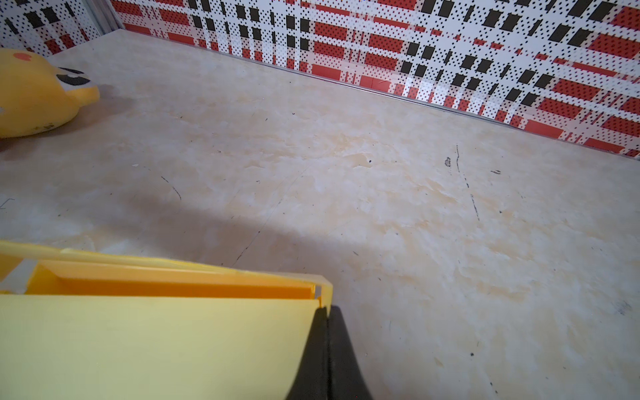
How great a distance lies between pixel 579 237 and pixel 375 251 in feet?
0.920

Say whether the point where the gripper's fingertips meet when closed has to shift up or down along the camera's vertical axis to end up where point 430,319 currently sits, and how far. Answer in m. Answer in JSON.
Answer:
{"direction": "down", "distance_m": 0.061}

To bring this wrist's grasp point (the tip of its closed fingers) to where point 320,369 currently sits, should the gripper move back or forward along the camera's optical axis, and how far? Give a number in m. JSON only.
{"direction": "back", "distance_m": 0.031}

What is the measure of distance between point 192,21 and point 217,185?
0.459 meters

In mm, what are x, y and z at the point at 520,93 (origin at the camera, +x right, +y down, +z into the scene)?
(391, -190, 447)

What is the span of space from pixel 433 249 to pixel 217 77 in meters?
0.463

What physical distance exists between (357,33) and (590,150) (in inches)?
19.23

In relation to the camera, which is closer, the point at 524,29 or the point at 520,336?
the point at 520,336

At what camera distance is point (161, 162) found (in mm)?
293

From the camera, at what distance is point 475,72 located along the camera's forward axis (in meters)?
0.448

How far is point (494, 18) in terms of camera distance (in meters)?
0.385

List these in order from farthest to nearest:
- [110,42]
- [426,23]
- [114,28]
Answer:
[114,28] > [110,42] > [426,23]

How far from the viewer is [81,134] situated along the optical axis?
0.307m

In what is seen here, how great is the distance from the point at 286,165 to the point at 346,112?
165 mm

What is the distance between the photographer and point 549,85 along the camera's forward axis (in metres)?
0.424

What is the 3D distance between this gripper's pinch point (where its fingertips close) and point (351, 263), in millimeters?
148

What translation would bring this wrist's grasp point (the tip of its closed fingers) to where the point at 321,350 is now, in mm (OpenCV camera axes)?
(0, -5, -24)

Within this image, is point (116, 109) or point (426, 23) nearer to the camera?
point (116, 109)

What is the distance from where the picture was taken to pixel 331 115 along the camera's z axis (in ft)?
1.300

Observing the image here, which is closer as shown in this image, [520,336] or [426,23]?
[520,336]

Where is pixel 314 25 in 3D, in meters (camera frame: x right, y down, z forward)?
(-0.021, -0.326, 0.462)

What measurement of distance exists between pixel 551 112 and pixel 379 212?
0.455 metres

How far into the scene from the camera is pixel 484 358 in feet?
0.652

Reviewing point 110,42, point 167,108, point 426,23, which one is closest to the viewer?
point 167,108

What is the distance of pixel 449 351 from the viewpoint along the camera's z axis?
0.199m

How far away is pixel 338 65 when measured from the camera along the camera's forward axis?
0.505 m

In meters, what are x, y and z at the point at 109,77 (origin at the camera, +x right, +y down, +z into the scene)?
(-0.378, -0.194, 0.394)
